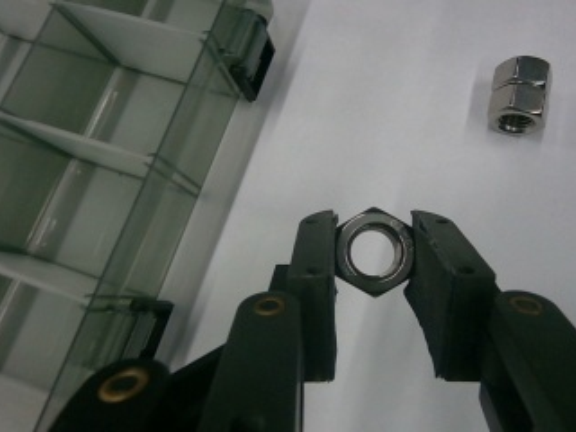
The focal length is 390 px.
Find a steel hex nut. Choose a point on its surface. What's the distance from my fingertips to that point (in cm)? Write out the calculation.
Where the fingertips would meet: at (375, 242), depth ≈ 11.4 cm
Steel hex nut: at (517, 110), depth ≈ 15.1 cm
Forward = object depth - fingertip depth = 15.1 - 11.4 = 3.7 cm
Right of the fingertips ≈ 5.8 cm
Down from the fingertips ≈ -4.8 cm
Straight-line distance = √(forward² + right² + down²) = √(3.7² + 5.8² + (-4.8)²) = 8.4 cm
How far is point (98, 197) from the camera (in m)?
0.171
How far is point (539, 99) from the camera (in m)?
0.150
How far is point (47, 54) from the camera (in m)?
0.148
